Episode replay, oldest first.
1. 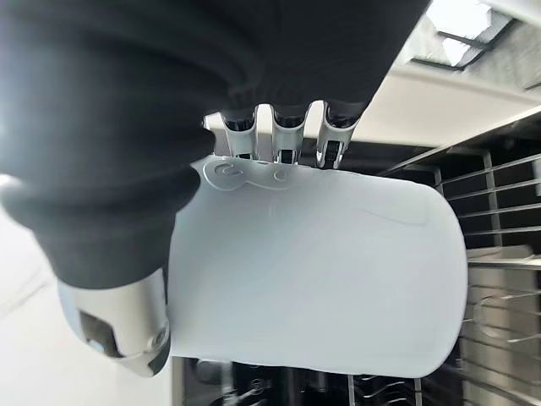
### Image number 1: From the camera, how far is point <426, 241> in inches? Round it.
5 in.

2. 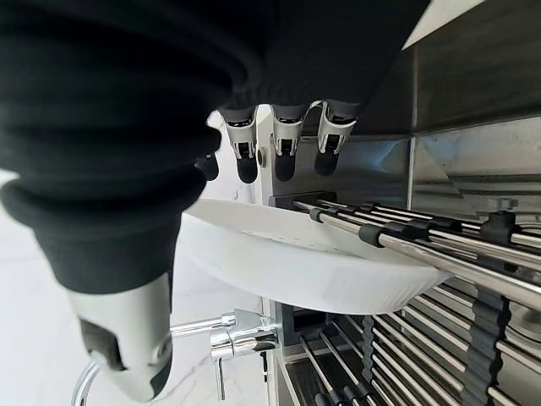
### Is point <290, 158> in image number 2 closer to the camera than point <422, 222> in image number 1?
No.

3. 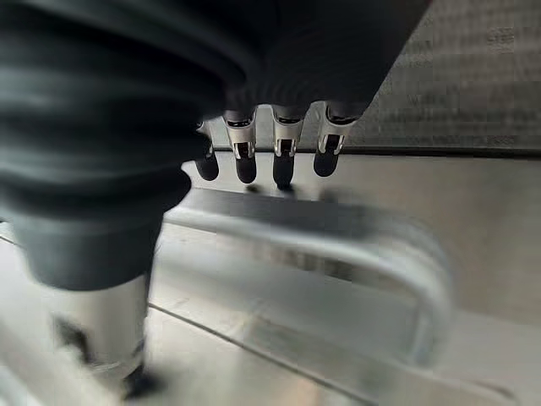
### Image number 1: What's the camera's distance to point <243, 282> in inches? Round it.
4 in.

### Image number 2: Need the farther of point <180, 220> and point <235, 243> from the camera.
Point <235, 243>.

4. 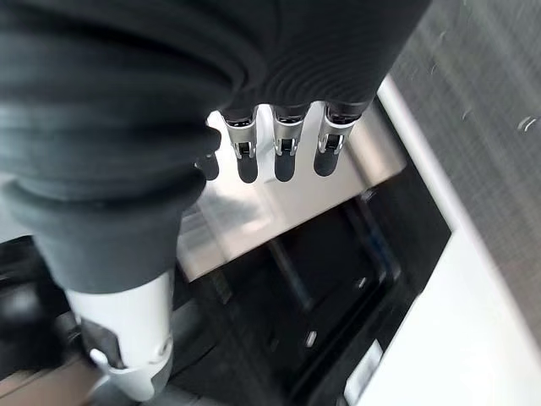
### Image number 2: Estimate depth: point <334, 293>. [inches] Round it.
5 in.

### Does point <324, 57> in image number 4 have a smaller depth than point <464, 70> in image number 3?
Yes.

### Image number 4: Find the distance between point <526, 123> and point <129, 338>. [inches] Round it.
26 in.

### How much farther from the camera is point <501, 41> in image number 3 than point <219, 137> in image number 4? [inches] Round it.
3 in.

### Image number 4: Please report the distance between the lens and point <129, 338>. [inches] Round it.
3 in.

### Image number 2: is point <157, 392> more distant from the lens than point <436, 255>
No.

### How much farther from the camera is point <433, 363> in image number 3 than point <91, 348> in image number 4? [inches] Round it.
1 in.

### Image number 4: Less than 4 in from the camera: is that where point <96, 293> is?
Yes.

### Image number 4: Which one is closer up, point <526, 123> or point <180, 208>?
Point <180, 208>.

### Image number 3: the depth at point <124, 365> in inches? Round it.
3 in.

